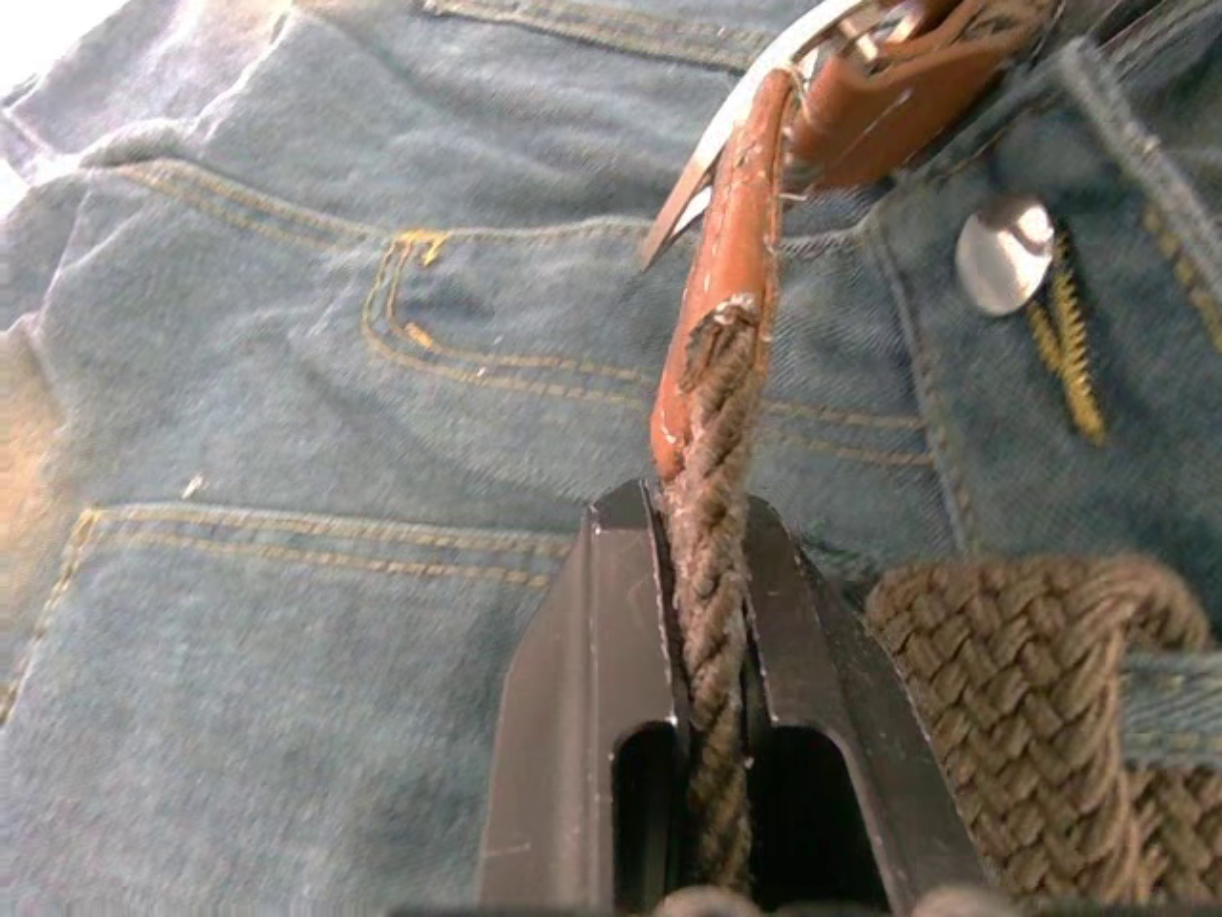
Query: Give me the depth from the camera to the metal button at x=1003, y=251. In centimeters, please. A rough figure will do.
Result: 11 centimeters
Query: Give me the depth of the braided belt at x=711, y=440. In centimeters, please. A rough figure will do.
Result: 7 centimeters
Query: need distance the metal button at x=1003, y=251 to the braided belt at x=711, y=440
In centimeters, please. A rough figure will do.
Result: 7 centimeters
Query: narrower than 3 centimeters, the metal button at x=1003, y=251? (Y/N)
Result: Y
